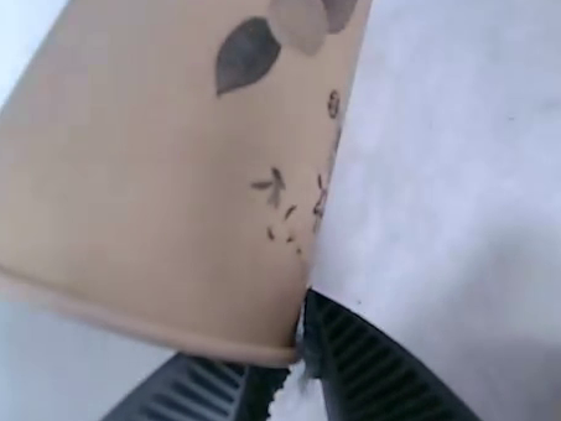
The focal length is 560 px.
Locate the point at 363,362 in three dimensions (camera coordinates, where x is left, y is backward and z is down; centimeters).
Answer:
(-2.0, -13.5, 3.7)

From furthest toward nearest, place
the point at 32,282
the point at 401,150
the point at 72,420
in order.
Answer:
1. the point at 72,420
2. the point at 401,150
3. the point at 32,282

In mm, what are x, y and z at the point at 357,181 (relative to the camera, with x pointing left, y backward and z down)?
(-19, -139, -7)

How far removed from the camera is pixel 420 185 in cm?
13.4

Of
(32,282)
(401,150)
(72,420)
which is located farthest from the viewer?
(72,420)

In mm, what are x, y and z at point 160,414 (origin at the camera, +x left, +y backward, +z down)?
(25, -122, 43)

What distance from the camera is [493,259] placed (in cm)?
12.9

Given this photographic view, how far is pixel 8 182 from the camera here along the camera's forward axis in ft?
0.400

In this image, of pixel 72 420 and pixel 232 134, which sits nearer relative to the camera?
pixel 232 134

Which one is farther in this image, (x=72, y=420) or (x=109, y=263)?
(x=72, y=420)

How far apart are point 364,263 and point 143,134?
0.060 meters

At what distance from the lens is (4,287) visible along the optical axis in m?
0.112

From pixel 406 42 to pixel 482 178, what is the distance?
0.126ft

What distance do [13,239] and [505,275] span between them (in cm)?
10.7

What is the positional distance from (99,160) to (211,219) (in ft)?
0.088

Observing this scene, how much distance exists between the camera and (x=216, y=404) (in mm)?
126

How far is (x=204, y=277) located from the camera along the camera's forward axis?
5.03 inches

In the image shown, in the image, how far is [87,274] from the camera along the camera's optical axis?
11.6cm

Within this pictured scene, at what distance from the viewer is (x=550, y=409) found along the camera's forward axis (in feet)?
0.410

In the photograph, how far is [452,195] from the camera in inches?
5.20

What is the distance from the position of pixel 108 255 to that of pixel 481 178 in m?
0.086

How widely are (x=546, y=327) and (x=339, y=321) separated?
52 millimetres

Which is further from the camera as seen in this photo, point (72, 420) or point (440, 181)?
point (72, 420)
